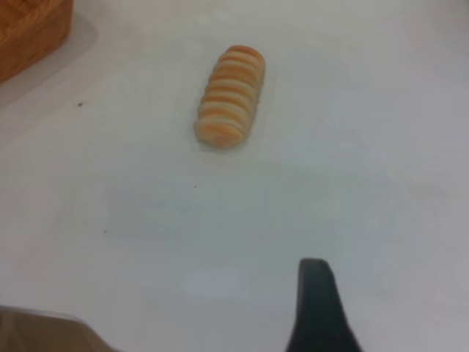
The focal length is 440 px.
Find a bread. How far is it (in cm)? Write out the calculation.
Position in the image: (229, 96)
Endpoints: (216, 147), (245, 46)
Size in pixels = √((245 - 216)² + (147 - 46)²) = 105 px
Real size ≈ 12.7 cm
Distance = focal length · real size / size in pixels = 440 · 12.7 / 105 = 53.2 cm
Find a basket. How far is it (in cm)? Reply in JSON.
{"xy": [30, 33], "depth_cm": 49.9}
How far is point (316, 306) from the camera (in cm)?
9.7
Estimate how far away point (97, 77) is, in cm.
55.7
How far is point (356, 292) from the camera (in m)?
0.433
